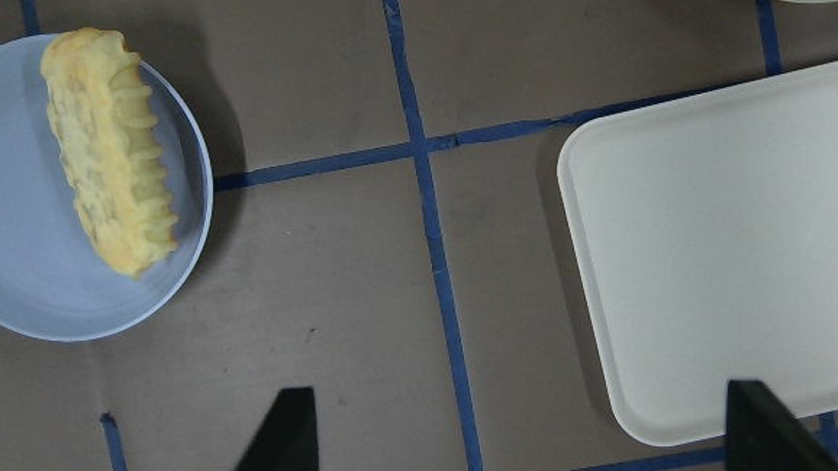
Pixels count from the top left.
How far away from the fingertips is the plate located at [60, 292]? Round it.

17 in from the fingertips.

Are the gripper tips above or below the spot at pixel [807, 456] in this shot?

In the shot, the gripper tips are above the spot at pixel [807, 456].

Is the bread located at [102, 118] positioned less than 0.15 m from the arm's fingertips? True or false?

False

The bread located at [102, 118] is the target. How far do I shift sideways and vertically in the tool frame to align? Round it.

The sideways and vertical offset from the gripper's axis to the bread located at [102, 118] is 9 in left and 2 in up.

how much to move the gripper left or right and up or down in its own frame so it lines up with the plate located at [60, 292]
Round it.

The gripper should go 11 in left and 3 in down.

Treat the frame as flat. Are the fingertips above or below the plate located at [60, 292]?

The fingertips appear below the plate located at [60, 292] in the frame.

